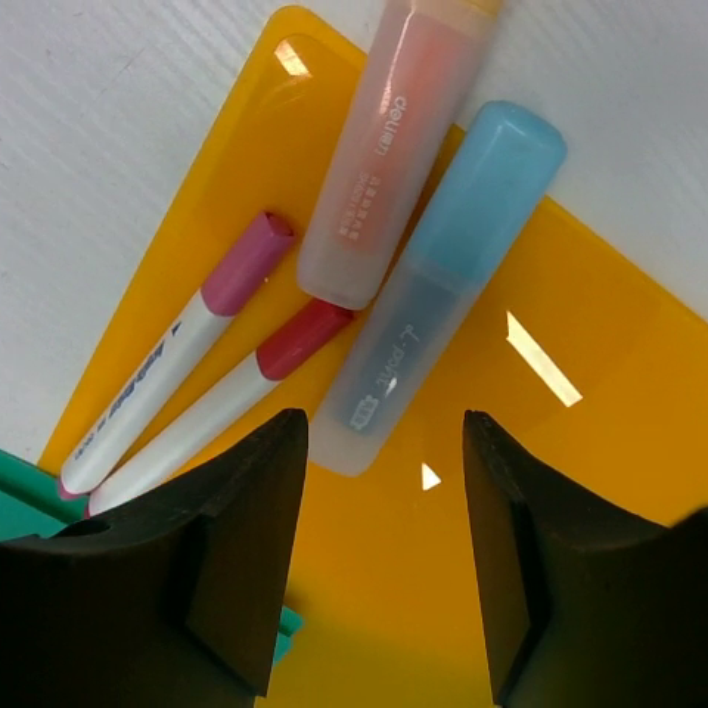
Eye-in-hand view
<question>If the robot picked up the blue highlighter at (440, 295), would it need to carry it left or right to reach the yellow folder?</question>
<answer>right</answer>
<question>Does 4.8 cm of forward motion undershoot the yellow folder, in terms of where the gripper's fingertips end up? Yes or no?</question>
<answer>no</answer>
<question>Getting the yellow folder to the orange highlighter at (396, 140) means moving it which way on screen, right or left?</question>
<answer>left</answer>
